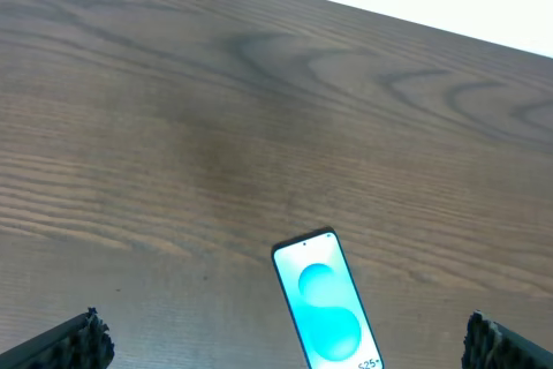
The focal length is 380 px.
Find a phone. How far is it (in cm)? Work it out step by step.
Position in the image: (309, 261)
Opposite edges: (293, 323), (360, 300)
Span in the image = sqrt((360 - 293)^2 + (323 - 300)^2) = 71 px
Real span ≈ 7.5 cm
Depth = focal length * real span / span in the image = 380 * 7.5 / 71 = 40.1 cm
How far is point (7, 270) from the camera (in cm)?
34.6
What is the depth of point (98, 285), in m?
0.359
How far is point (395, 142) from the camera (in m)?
0.465
